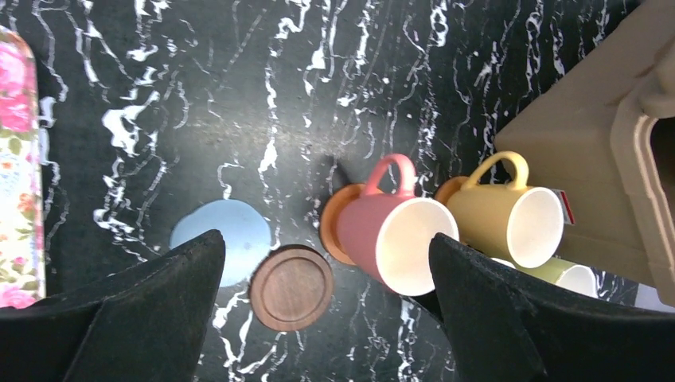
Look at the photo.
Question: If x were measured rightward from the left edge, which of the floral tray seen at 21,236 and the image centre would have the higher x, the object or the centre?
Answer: The centre.

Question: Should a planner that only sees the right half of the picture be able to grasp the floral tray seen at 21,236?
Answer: No.

